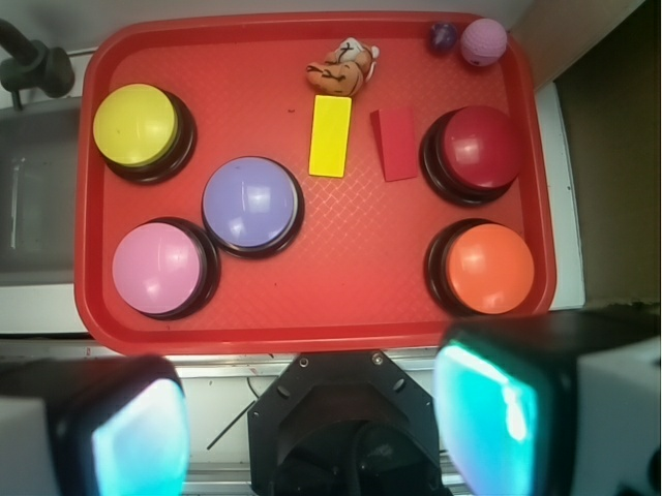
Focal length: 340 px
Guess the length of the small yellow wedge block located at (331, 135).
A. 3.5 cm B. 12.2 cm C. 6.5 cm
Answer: C
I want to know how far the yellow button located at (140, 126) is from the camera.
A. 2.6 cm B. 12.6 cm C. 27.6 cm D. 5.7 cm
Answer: C
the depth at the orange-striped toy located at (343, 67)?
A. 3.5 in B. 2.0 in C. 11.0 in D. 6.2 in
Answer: C
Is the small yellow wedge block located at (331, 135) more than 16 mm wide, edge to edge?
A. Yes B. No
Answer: A
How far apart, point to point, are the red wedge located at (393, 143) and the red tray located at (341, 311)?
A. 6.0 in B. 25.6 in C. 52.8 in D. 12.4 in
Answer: A
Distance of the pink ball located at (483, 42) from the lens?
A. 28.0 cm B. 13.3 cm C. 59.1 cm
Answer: A
